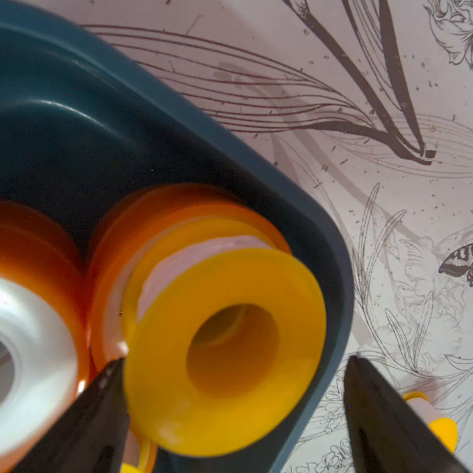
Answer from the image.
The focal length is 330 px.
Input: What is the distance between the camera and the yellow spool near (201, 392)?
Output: Around 9.0 centimeters
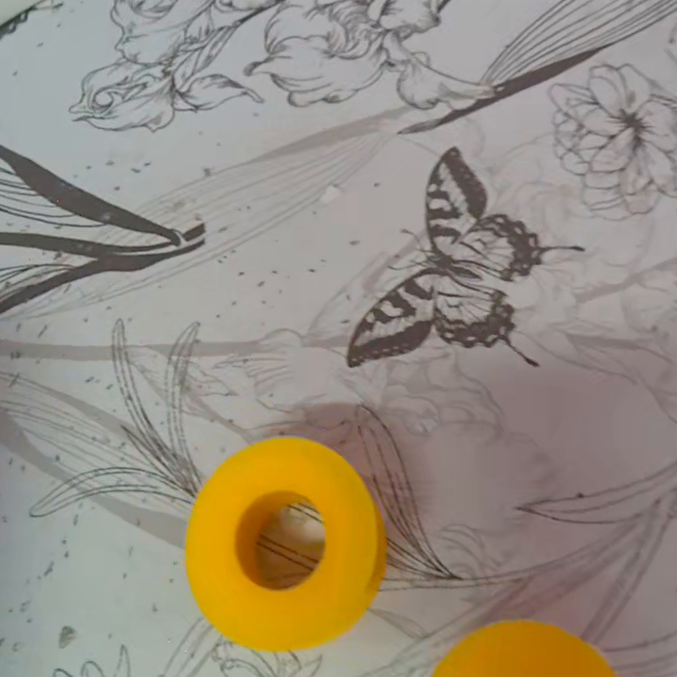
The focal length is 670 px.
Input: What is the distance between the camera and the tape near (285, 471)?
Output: Around 20.4 centimeters
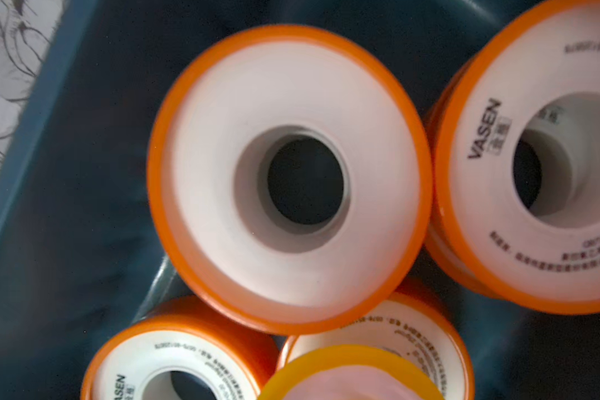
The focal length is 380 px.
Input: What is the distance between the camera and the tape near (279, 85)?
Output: Around 9.2 centimeters
